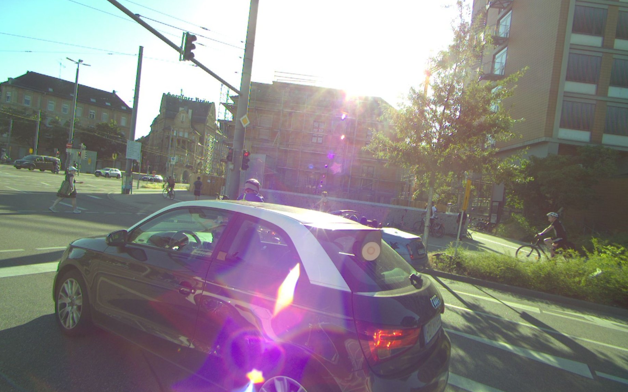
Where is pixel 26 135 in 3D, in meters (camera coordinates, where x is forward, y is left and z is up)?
(65.68, 55.42, 11.28)

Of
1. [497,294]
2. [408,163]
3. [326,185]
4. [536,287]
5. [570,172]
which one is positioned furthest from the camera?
[326,185]

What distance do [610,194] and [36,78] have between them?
3962 inches

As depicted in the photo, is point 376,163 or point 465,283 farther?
point 376,163

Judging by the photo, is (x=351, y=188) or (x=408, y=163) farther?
(x=351, y=188)

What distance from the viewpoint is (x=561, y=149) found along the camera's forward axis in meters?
27.6

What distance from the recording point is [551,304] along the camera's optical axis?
7.33m

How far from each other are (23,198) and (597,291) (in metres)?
20.5

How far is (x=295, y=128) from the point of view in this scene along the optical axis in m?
38.1

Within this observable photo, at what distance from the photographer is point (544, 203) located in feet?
80.7

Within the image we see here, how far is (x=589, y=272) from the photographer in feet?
26.5

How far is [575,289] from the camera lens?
7.78 metres

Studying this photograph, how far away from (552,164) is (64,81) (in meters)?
96.9

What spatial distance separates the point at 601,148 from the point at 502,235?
8.31 m

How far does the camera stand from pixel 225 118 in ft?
131

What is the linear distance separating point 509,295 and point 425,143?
457cm

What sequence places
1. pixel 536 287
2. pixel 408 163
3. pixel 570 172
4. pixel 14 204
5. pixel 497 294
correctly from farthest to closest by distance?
pixel 570 172, pixel 14 204, pixel 408 163, pixel 536 287, pixel 497 294

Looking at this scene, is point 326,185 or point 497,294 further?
point 326,185

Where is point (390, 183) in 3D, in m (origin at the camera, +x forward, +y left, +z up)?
(38.69, -8.75, 1.37)

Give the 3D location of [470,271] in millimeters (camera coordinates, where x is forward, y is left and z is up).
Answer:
(9167, -4235, -1961)

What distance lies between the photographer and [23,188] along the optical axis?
62.4ft

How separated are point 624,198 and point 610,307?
73.6 ft

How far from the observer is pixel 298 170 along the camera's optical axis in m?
37.1
